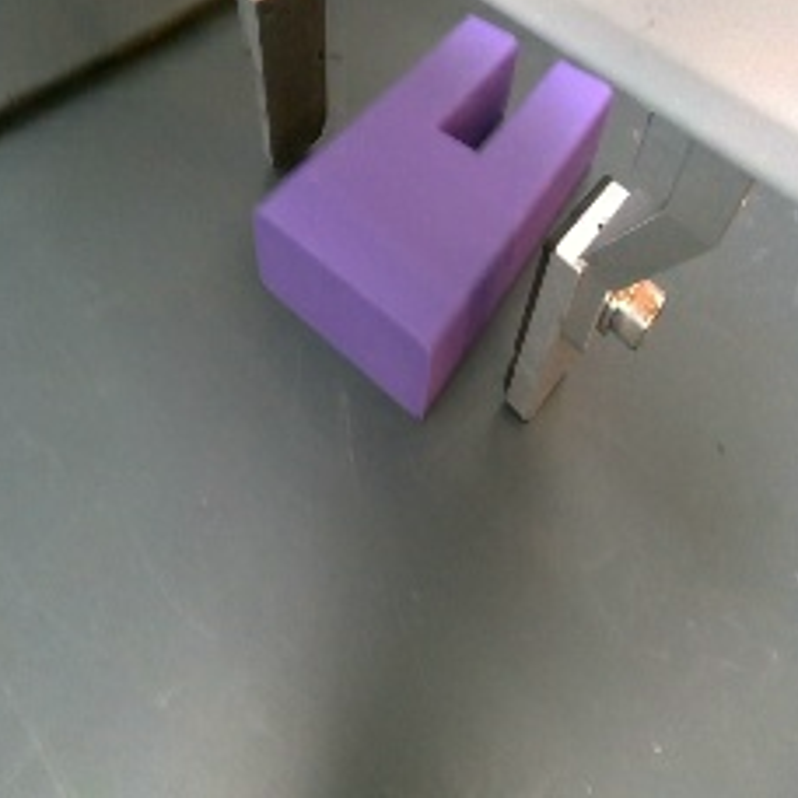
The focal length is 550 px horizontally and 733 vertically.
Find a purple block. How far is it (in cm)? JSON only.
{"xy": [397, 243], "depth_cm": 12.8}
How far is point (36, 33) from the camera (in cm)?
17.4
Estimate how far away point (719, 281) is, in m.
0.155
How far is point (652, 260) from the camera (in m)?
0.094
